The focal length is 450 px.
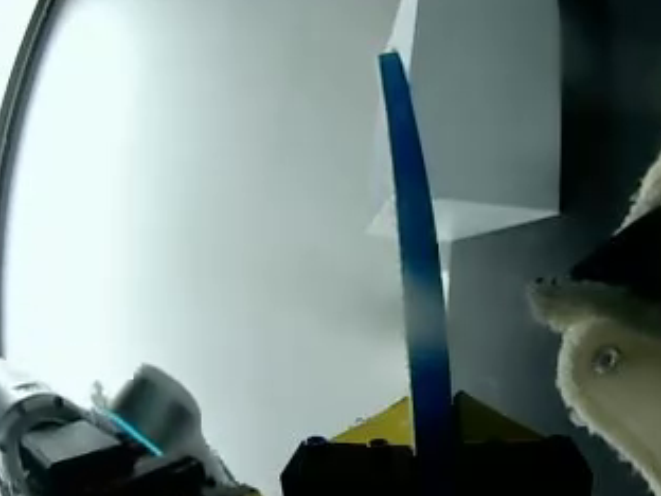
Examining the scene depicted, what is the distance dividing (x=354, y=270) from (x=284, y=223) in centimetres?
29.2

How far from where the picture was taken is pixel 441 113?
1.128 ft

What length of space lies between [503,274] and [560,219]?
0.451 ft

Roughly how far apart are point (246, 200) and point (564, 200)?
4.383ft

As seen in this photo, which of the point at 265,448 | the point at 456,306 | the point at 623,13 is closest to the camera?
the point at 623,13

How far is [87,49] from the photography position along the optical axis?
1.62 metres

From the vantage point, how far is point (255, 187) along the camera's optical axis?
1.57 metres

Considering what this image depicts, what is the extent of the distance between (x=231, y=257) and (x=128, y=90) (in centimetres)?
81.1

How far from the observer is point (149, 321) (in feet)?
5.10

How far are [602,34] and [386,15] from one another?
1.51 metres

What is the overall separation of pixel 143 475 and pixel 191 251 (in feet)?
4.56

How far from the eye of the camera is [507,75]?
34.5 cm

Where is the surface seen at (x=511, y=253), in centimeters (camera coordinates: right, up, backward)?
(19.1, -0.6, -44.8)

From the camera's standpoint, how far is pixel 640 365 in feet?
0.39

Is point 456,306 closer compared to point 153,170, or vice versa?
point 456,306

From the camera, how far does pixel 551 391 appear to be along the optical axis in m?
0.32

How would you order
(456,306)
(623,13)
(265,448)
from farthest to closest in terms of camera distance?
(265,448), (456,306), (623,13)

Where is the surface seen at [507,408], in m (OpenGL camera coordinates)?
(0.176, -0.168, -0.416)

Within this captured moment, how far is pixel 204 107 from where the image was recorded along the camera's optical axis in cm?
158.5

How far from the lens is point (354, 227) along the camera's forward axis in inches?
61.49

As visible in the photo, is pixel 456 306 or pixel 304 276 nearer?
pixel 456 306

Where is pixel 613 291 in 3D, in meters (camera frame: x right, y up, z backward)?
(0.059, -0.010, -0.080)
